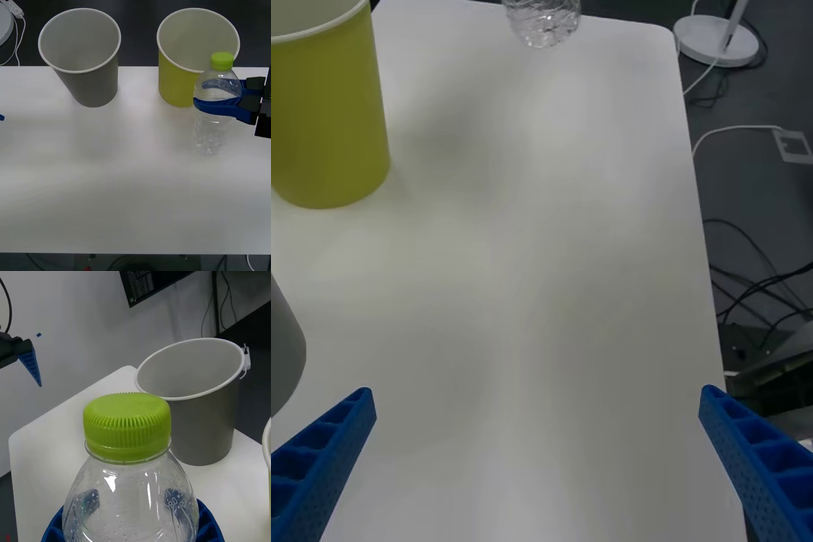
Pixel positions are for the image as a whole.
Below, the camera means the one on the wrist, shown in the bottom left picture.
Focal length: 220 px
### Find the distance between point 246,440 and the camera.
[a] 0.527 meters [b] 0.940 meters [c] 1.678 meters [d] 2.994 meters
a

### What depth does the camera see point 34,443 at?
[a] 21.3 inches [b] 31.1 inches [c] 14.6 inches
b

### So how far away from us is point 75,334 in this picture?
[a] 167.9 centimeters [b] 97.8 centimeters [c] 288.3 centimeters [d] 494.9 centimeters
a

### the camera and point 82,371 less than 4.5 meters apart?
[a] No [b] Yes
b

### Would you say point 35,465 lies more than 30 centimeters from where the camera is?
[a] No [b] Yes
b

